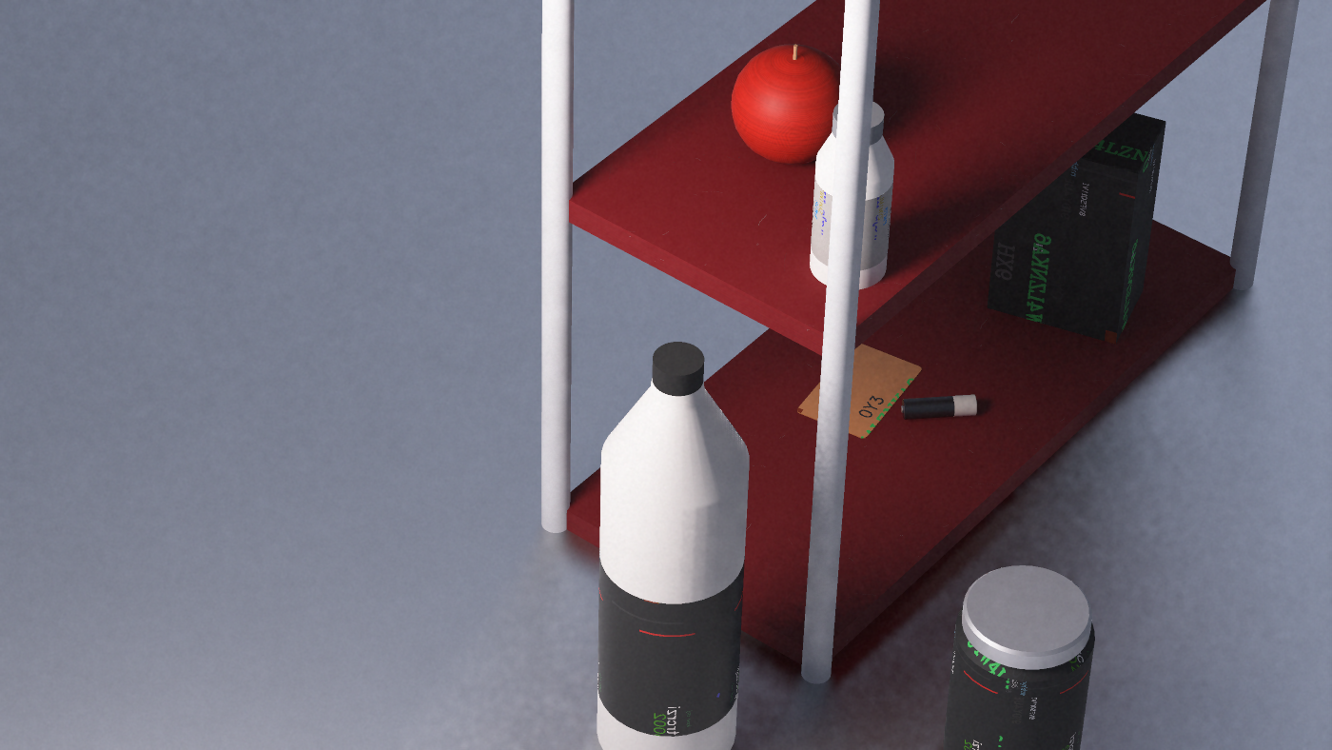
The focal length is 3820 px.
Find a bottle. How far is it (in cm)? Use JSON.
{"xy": [671, 565], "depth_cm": 225.7}
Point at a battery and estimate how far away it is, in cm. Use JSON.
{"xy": [939, 406], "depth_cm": 260.4}
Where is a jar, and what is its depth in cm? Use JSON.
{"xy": [1020, 663], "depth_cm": 229.2}
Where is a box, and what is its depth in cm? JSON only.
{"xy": [1084, 238], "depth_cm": 262.7}
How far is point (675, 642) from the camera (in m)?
2.30
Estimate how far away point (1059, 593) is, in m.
2.33
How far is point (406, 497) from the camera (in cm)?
256.8
